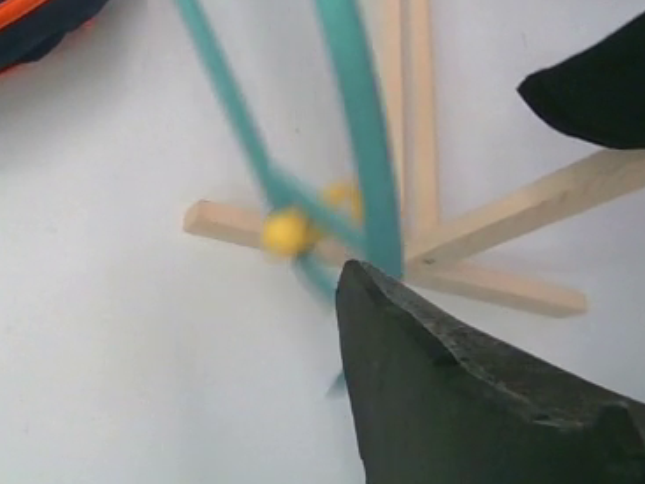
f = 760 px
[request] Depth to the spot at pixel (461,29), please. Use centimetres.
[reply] 59.2 centimetres from the camera.
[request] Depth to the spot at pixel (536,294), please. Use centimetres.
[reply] 52.5 centimetres from the camera.
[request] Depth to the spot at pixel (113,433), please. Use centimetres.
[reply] 37.4 centimetres from the camera.
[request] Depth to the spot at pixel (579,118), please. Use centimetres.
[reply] 29.5 centimetres from the camera.
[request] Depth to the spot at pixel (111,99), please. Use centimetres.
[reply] 42.4 centimetres from the camera.
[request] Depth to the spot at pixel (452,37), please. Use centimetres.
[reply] 58.4 centimetres from the camera.
